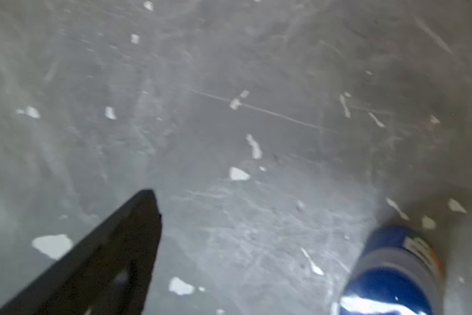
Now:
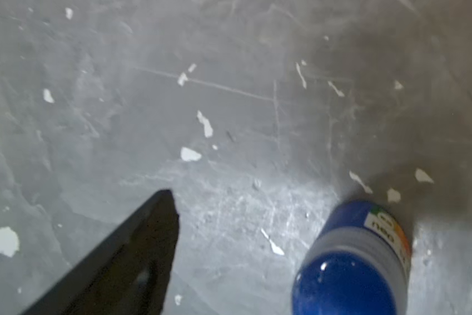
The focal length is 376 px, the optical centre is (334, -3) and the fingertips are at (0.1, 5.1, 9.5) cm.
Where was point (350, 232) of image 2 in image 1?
[392, 251]
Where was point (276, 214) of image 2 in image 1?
[317, 235]
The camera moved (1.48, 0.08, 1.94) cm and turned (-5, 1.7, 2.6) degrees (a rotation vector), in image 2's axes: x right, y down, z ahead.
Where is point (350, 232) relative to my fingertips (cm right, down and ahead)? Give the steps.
Match in image 1: (392, 251)
Lens distortion: small
Without the rotation = (392, 251) rotated by (5, -1.7, -2.6) degrees = (388, 202)
Parallax in x = 388 - 350 = 38 px
Pixels from centre = 388 - 334 = 54 px
Depth = (focal length * move right - pixels from centre * move ahead) / parallax = (376 * 1.48 - 54 * 1.94) / 38 = (556.48 - 104.76) / 38 = 451.72 / 38 = 11.9 cm
Right of the camera: about 0.5 cm
Down from the camera: about 7.0 cm
Offset = (right, down, depth) - fingertips = (0.5, 7.0, 11.9) - (0.1, 5.1, 9.5) = (0.4, 1.9, 2.4) cm
Between the fingers? no
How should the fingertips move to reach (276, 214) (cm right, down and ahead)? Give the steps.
Match in image 1: (317, 235)
Lens distortion: small
Without the rotation = (317, 235) rotated by (5, -1.7, -2.6) degrees = (316, 192)
Parallax in x = 316 - 276 = 40 px
Pixels from centre = 316 - 334 = -18 px
Depth = (focal length * move right - pixels from centre * move ahead) / parallax = (376 * 1.48 - (-18) * 1.94) / 40 = (556.48 - (-34.92)) / 40 = 591.4 / 40 = 14.8 cm
Right of the camera: about -2.3 cm
Down from the camera: about 8.0 cm
Offset = (right, down, depth) - fingertips = (-2.3, 8.0, 14.8) - (0.1, 5.1, 9.5) = (-2.4, 2.9, 5.3) cm
Between the fingers? no
